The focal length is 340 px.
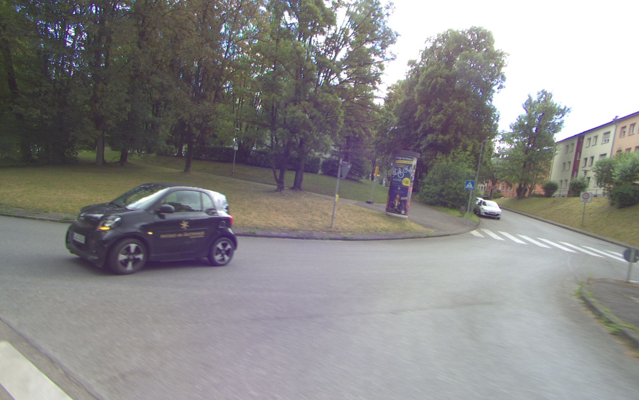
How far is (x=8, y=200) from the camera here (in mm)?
12269

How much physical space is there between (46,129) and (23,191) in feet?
41.0

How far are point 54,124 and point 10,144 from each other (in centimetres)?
270

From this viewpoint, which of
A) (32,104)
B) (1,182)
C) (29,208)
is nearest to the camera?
(29,208)

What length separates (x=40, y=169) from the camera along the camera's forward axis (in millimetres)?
22012

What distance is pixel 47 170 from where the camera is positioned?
71.0 feet

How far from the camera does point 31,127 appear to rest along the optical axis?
75.1 ft

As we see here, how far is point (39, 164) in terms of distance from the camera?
25.3 metres

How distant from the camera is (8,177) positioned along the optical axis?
1713 centimetres

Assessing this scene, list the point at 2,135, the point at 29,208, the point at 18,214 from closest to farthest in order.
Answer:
the point at 18,214 → the point at 29,208 → the point at 2,135

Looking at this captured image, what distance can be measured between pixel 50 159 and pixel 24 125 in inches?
94.5

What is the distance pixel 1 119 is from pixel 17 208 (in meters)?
15.6

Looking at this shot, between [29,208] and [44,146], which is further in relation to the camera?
[44,146]

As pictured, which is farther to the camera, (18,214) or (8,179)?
(8,179)

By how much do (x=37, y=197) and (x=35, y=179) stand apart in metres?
5.28

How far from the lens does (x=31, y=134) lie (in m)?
23.0

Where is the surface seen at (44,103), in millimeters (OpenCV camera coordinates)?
(-15894, -5292, 19933)

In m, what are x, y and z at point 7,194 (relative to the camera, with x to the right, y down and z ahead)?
(-11.82, -0.18, 13.02)

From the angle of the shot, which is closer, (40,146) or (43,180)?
(43,180)

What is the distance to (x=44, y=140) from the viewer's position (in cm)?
2314

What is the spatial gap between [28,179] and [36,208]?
25.0 feet

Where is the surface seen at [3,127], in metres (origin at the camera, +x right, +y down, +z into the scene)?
(-19.79, -4.30, 21.64)

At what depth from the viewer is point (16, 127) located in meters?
22.5
